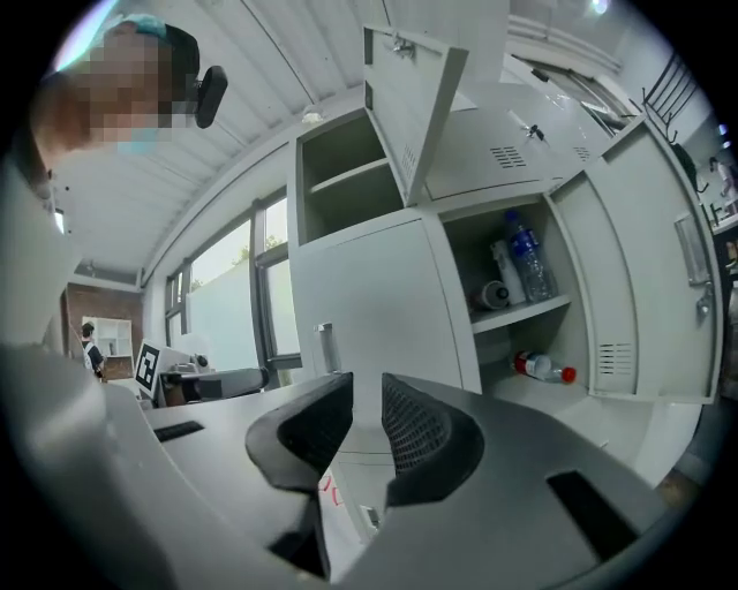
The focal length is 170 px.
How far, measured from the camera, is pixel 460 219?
350 mm

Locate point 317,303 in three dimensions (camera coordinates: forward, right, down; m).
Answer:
(0.333, -0.099, 0.021)

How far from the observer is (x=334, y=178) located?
43.2cm

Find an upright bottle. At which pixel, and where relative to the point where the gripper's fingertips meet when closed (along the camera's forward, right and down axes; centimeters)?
[528, 259], offset (21.1, 37.9, -13.1)

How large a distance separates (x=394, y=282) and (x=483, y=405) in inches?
9.66

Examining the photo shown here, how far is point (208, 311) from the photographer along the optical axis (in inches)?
62.92

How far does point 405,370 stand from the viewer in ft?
0.900

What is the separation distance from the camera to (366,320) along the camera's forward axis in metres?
0.303

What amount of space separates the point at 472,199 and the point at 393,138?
0.214 m

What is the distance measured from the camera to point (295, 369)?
46.50 inches

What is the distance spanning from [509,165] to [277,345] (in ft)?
5.152

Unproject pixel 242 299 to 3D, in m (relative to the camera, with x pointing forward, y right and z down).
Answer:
(1.423, -1.173, 0.055)

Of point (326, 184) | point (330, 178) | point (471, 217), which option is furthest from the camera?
point (330, 178)

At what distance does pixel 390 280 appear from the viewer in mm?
300

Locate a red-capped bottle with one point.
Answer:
(546,369)

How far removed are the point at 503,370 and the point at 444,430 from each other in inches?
23.32

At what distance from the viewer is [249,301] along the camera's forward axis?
1.390 metres

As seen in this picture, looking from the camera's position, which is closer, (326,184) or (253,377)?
(253,377)

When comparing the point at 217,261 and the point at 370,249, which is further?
the point at 217,261
